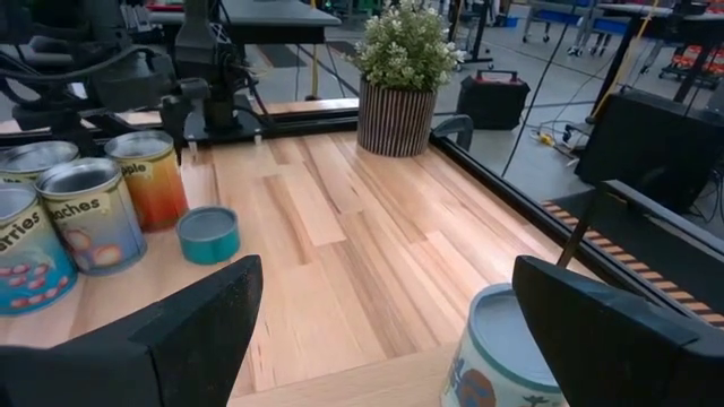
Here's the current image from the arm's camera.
Side to side, the width of the low teal can near (207, 227) is about 5.9 cm.
The camera sees the low teal can near (207, 227) at a depth of 40.7 cm.
